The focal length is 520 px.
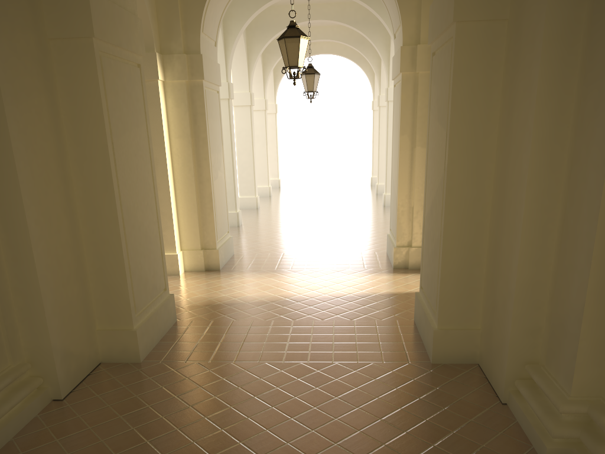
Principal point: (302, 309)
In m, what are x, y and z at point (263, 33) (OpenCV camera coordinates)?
(-1.32, -9.24, 17.32)

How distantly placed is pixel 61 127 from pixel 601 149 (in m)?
5.07

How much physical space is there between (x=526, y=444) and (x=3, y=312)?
4970 millimetres

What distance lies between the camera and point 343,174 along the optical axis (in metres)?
33.4

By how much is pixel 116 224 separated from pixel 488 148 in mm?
4098

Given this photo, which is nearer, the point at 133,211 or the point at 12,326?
the point at 12,326

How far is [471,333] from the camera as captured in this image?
19.4ft

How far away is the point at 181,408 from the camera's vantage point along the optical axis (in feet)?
17.2

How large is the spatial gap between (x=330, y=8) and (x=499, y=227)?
14.8 m

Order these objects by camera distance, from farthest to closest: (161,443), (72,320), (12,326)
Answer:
(72,320) → (12,326) → (161,443)

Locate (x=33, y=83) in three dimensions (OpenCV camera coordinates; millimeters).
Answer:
(-2583, -2178, 4977)

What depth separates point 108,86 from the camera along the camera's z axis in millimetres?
5574

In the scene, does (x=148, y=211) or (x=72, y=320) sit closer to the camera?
(x=72, y=320)

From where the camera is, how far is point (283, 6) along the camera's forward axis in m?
17.0

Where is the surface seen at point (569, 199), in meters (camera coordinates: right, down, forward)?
(2.19, -0.90, 4.24)

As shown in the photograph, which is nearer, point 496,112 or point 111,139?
point 496,112

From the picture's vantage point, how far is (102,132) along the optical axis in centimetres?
551

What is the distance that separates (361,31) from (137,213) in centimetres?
1397

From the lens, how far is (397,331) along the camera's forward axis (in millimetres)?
7085

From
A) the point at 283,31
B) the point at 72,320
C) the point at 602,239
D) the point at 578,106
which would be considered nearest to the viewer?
the point at 602,239

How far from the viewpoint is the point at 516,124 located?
471 centimetres

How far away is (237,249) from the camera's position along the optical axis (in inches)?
488

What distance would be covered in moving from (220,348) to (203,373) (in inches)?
28.8
